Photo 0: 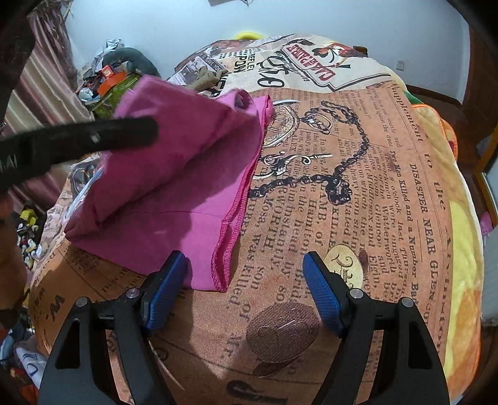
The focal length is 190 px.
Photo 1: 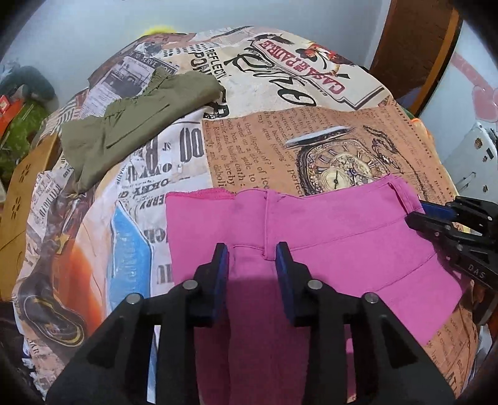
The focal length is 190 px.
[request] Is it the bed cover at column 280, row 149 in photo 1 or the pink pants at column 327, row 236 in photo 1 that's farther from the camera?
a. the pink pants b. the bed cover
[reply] b
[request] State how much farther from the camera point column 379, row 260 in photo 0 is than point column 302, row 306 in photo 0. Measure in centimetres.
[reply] 2.1 cm
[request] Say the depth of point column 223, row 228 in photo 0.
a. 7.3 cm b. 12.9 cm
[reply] b
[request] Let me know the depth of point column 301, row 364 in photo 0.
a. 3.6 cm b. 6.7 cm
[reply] b
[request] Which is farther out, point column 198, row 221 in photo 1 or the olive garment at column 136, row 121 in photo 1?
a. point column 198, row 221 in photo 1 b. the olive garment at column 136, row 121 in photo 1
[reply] b
